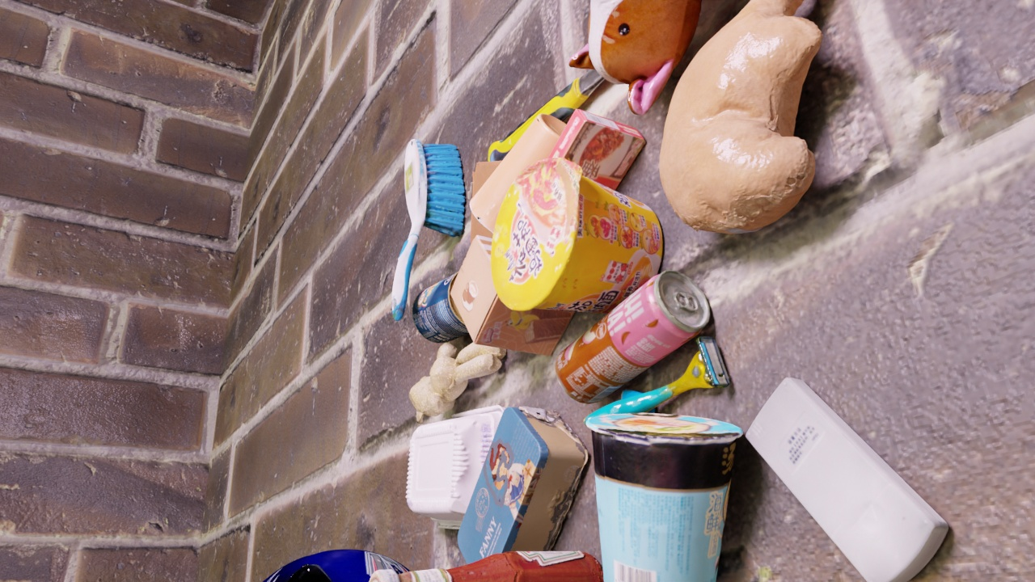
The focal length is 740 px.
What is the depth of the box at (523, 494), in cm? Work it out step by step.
Endpoints: (532, 407), (474, 562)
Physical span: about 16.3 cm
Span in pixels = sqrt((532 - 474)^2 + (562 - 407)^2) = 165 px
Depth = focal length * physical span / span in pixels = 740 * 16.3 / 165 = 73.1 cm
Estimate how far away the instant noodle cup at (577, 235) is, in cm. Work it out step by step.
Endpoints: (491, 238), (664, 238)
Physical span: about 15.6 cm
Span in pixels = 664 - 491 = 173 px
Depth = focal length * physical span / span in pixels = 740 * 15.6 / 173 = 66.7 cm
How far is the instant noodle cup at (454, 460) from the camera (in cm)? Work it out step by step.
Endpoints: (493, 405), (445, 529)
Physical span: about 15.5 cm
Span in pixels = sqrt((493 - 445)^2 + (529 - 405)^2) = 133 px
Depth = focal length * physical span / span in pixels = 740 * 15.5 / 133 = 86.2 cm
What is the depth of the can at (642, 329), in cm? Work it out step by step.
Endpoints: (566, 391), (698, 287)
Physical span: about 14.3 cm
Span in pixels = sqrt((698 - 566)^2 + (391 - 287)^2) = 168 px
Depth = focal length * physical span / span in pixels = 740 * 14.3 / 168 = 63.0 cm
